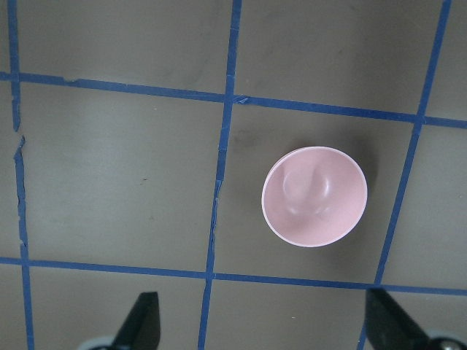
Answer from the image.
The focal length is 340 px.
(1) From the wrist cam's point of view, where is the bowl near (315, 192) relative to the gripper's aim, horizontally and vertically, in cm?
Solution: right 8.8 cm / up 0.8 cm
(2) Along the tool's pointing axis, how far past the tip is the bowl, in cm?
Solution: 27.4 cm
